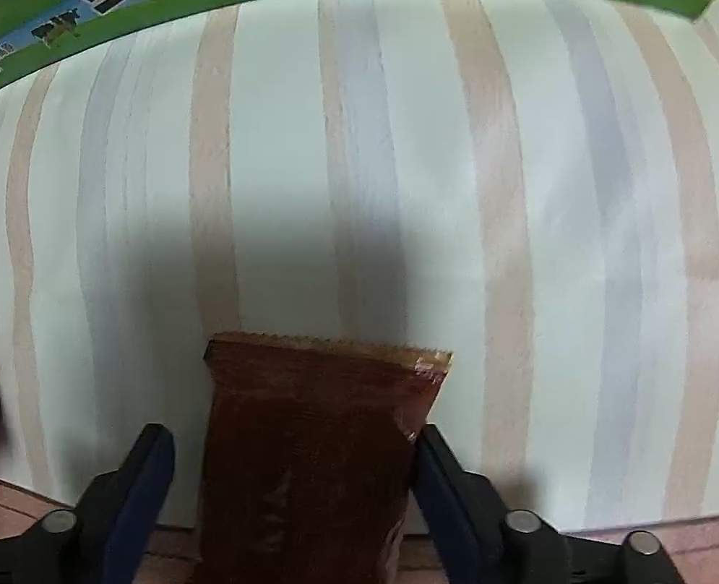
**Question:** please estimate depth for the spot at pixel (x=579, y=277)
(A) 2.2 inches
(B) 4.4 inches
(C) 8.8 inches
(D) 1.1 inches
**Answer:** B

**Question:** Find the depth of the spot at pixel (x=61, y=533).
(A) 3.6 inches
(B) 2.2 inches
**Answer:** B

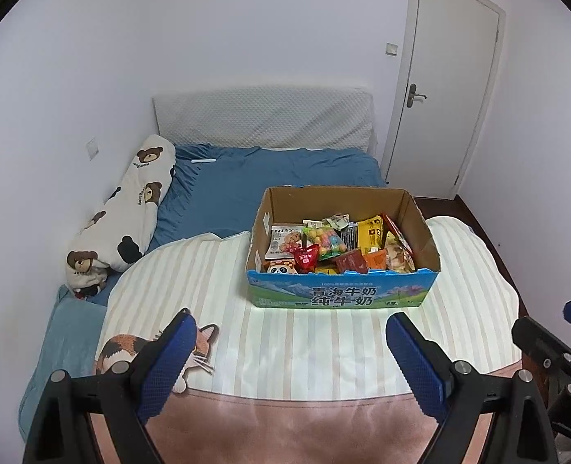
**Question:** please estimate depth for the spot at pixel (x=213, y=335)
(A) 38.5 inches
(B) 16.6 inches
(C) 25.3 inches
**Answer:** B

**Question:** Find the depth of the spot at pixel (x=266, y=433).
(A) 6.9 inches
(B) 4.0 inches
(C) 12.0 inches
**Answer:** C

